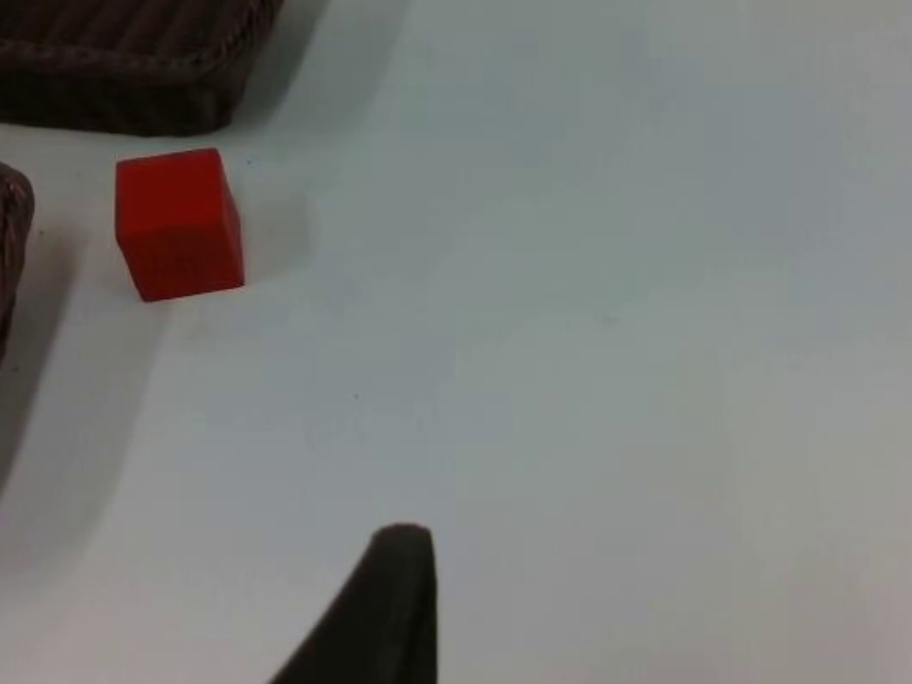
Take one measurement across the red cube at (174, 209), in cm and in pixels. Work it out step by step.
Physical span ≈ 6.6 cm
Opposite edges: (167, 155), (187, 294)
Span in the image = √((187 − 167)² + (294 − 155)²) = 140 px
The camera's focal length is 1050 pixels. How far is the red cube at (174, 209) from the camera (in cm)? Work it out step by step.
Distance from the camera = focal length × physical span ÷ span in the image = 1050 × 6.6 ÷ 140 = 49.5 cm
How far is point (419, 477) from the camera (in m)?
0.44
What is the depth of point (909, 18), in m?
0.63
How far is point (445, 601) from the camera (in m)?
0.40
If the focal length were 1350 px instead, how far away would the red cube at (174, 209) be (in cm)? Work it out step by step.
Distance from the camera = focal length × physical span ÷ span in the image = 1350 × 6.6 ÷ 140 = 63.6 cm
